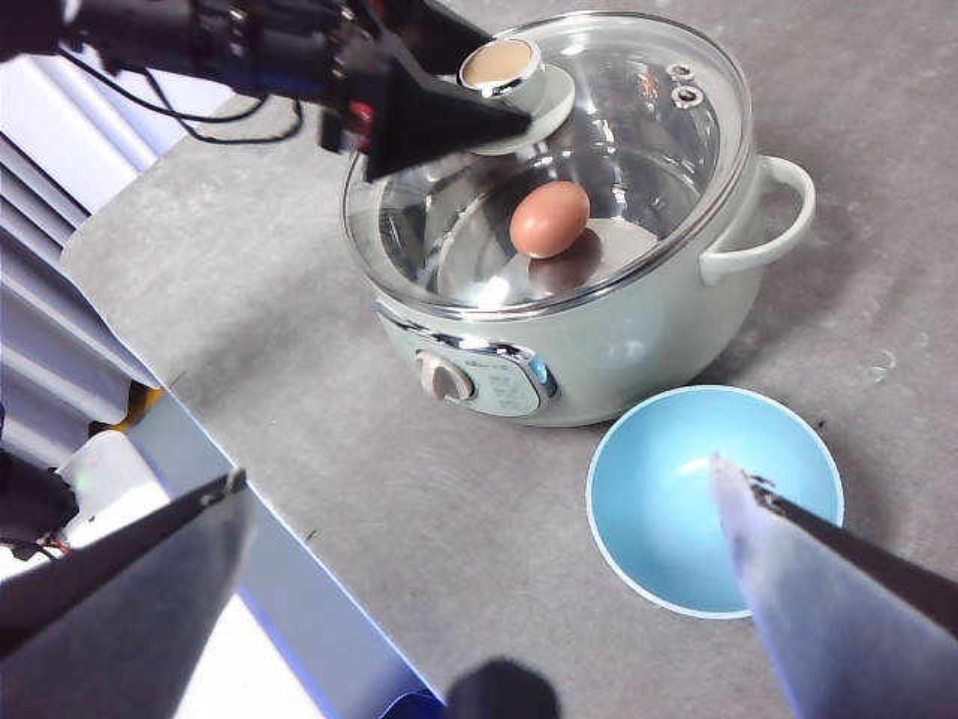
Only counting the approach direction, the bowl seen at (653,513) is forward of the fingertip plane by 207 millimetres.
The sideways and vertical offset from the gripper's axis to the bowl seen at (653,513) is 92 millimetres right and 147 millimetres down.
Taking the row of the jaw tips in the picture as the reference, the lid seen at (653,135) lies above it.
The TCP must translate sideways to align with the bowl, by 92 millimetres right.
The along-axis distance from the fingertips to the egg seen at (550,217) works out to 318 millimetres.
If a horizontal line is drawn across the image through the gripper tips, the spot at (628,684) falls below it.
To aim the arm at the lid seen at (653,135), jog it 104 millimetres right and 48 millimetres up.
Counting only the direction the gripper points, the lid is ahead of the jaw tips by 339 millimetres.
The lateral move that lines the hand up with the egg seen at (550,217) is 39 millimetres right.
